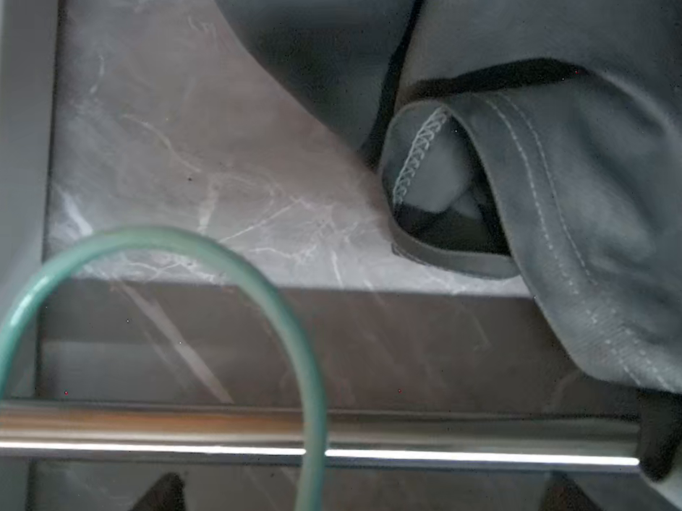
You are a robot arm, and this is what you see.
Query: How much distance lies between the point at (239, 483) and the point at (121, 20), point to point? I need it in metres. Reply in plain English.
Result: Straight-line distance, the point at (239, 483) to the point at (121, 20): 0.162 metres.
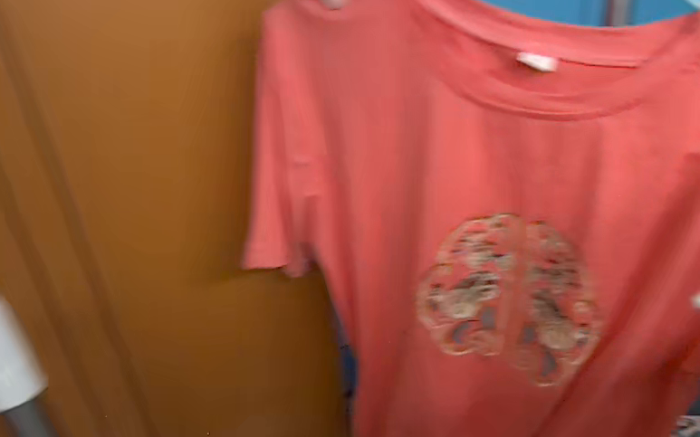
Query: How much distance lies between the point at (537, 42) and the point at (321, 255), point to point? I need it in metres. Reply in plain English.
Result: Straight-line distance, the point at (537, 42) to the point at (321, 255): 0.246 metres.
